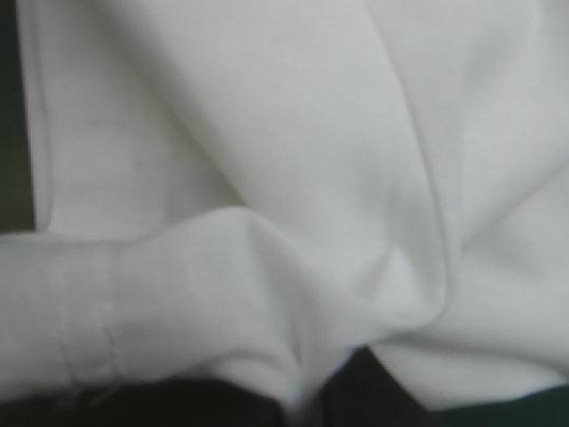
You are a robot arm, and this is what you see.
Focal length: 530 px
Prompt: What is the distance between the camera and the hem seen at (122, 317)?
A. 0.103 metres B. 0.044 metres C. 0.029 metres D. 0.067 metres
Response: A. 0.103 metres

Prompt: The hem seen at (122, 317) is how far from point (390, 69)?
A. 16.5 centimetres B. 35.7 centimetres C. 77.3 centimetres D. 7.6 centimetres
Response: D. 7.6 centimetres

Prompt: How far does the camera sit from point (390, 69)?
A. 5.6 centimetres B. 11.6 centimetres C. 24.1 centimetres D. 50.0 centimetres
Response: B. 11.6 centimetres

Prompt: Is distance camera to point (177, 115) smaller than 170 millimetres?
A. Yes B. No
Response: A. Yes

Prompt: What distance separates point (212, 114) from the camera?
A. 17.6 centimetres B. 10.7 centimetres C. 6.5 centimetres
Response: B. 10.7 centimetres

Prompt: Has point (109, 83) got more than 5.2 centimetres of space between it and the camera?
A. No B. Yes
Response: B. Yes

